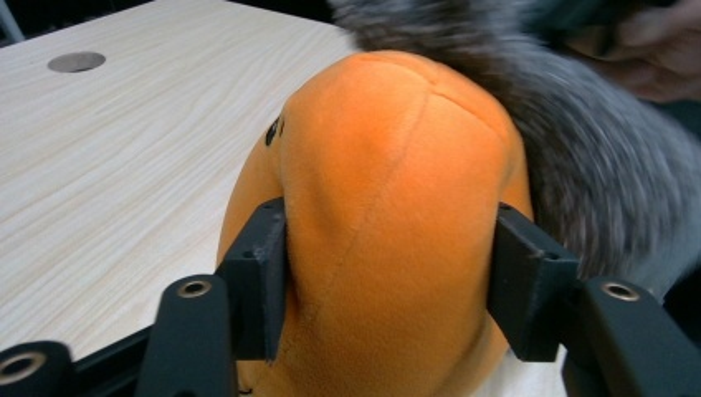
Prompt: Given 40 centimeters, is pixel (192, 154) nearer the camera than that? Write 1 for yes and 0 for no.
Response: 1

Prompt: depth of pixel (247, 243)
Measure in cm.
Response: 7.3 centimeters

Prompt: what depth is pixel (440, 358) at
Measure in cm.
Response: 8.1 centimeters

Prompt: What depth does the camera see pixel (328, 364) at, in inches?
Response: 3.1 inches

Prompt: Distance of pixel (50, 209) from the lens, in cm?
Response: 22.5 centimeters

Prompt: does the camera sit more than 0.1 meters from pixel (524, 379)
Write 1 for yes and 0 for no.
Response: 1

